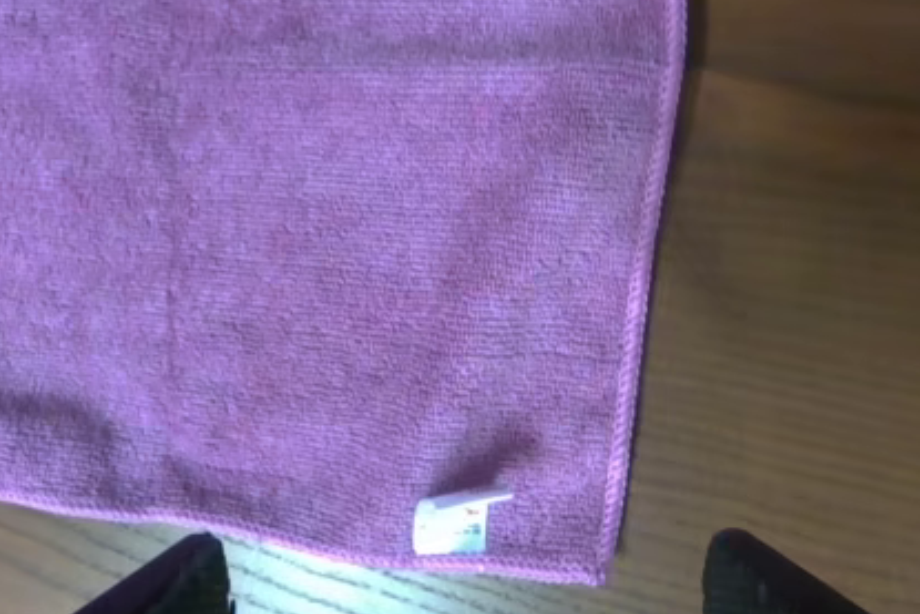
<question>Given a maximum fingertip travel of 200 mm, is the tag at [451, 517] within reach of the gripper? Answer yes or no.</question>
<answer>Yes.</answer>
<question>As seen in the frame, on which horizontal side of the fingertips is the lilac cloth at [220, 182]?</question>
<answer>Left.</answer>
<question>Assuming the lilac cloth at [220, 182] stays put, should the tag at [451, 517] be carried down or up in the picture to reach it?</question>
<answer>Up.</answer>
